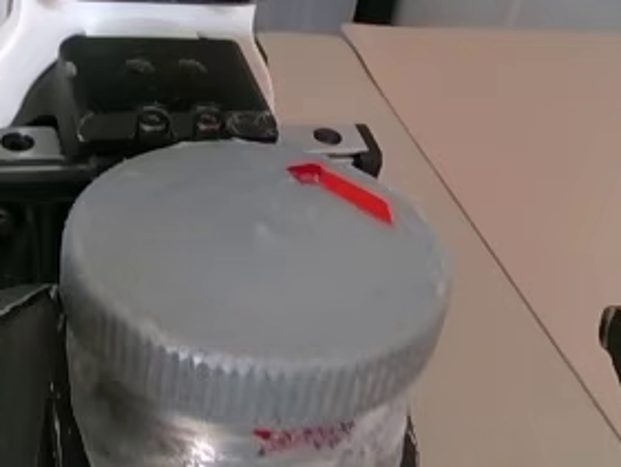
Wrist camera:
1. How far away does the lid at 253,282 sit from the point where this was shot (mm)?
~100 mm
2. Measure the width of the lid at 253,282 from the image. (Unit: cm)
~4.6 cm
